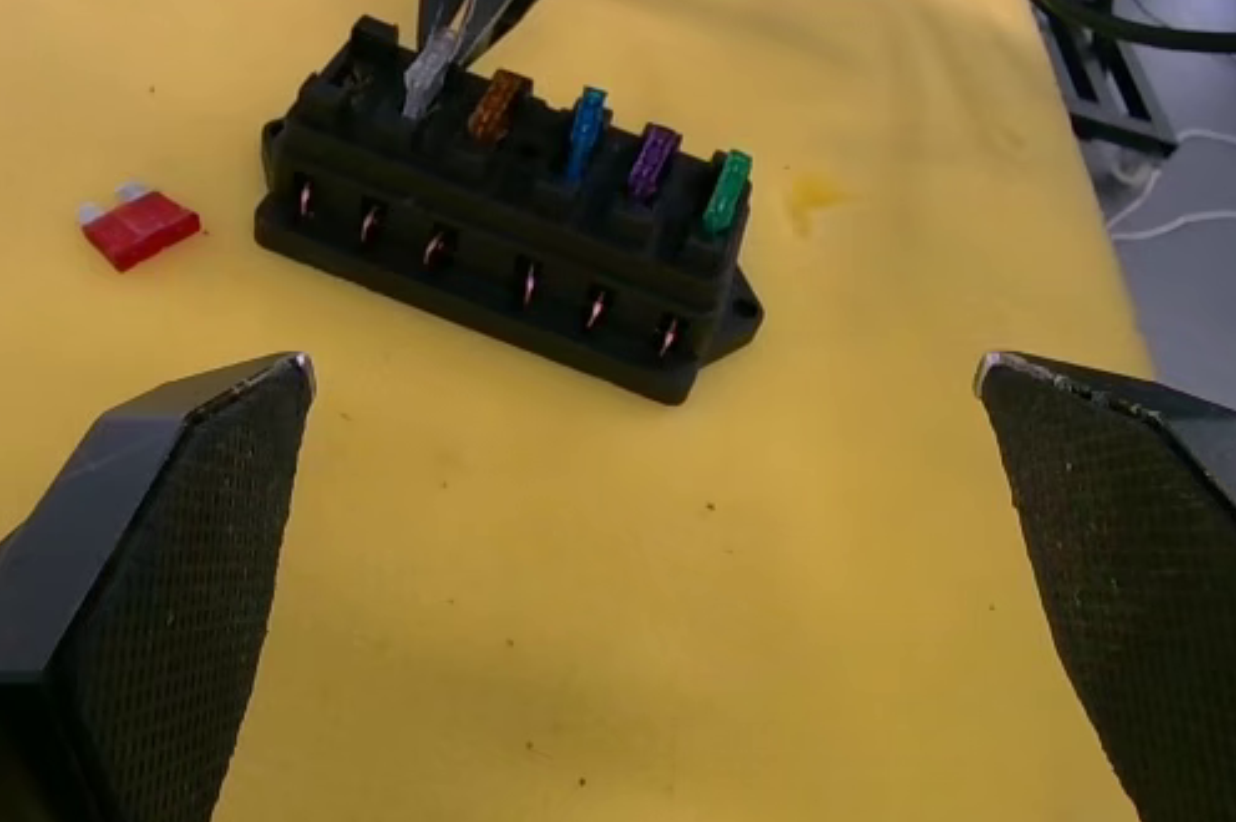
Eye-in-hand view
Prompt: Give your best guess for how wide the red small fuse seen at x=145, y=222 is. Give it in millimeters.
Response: From the image, the width of the red small fuse seen at x=145, y=222 is estimated at 18mm.

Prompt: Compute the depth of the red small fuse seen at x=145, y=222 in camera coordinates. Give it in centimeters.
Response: The depth of the red small fuse seen at x=145, y=222 is 19.8cm.

